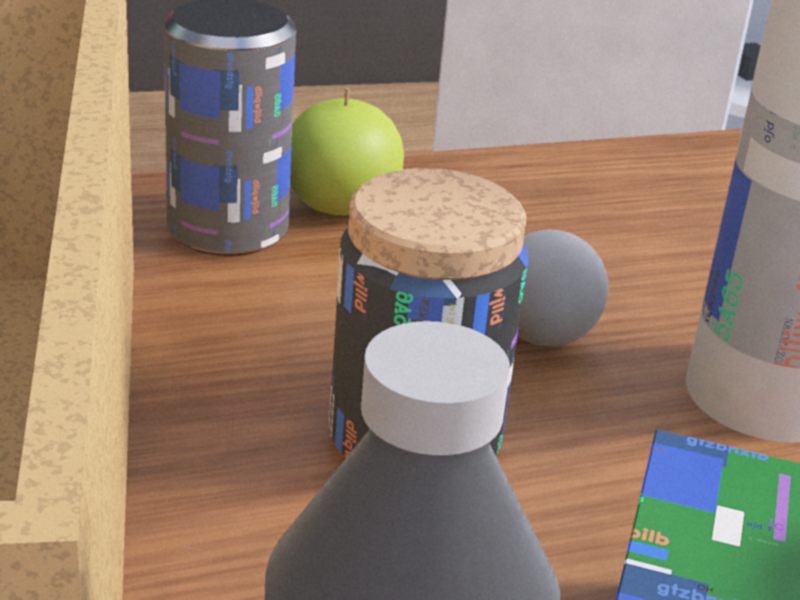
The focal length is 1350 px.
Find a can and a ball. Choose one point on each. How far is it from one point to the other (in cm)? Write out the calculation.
Can: at (228, 124), depth ≈ 67.3 cm
Ball: at (561, 289), depth ≈ 63.0 cm
Offset across the image ≈ 18.1 cm
Depth offset = 67.3 - 63.0 = 4.3 cm
Straight-line distance = √(offset across the image² + depth offset²) = √(18.1² + 4.3²) = 18.6 cm
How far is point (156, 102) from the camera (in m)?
3.180
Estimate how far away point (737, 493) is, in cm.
45.7
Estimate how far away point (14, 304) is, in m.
0.655
